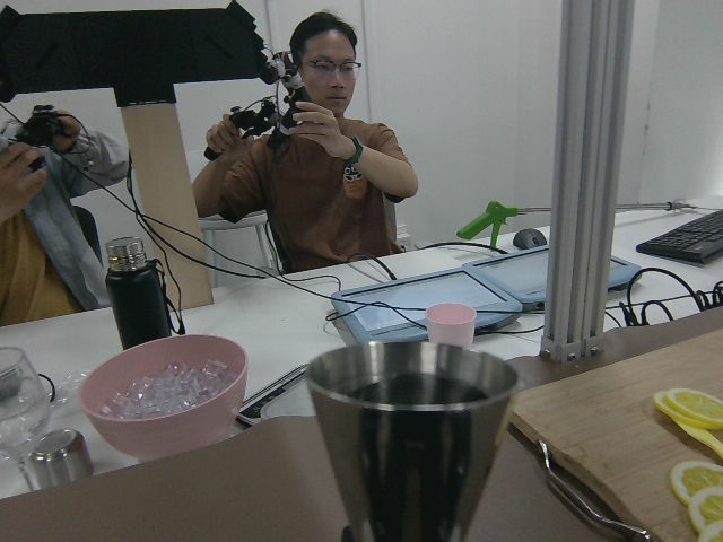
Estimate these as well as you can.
what depth is the spot at (x=59, y=500) at
Answer in centimeters. Leave out the unit.

44.0

what depth is the spot at (x=634, y=456) at
Answer in centimeters. Leave out the unit.

42.6

what depth is the spot at (x=678, y=250) at
Answer in centimeters. Leave out the unit.

113.7

what depth is the spot at (x=128, y=76) at
Answer in centimeters. Leave out the unit.

89.9

what depth is the spot at (x=253, y=501) at
Answer in centimeters. Leave out the unit.

42.7

what depth is the spot at (x=700, y=440) at
Answer in centimeters. Leave out the unit.

42.9

I want to know how far the spot at (x=700, y=440) is from the spot at (x=253, y=501). Answer in centimeters. Leave out the unit.

36.9

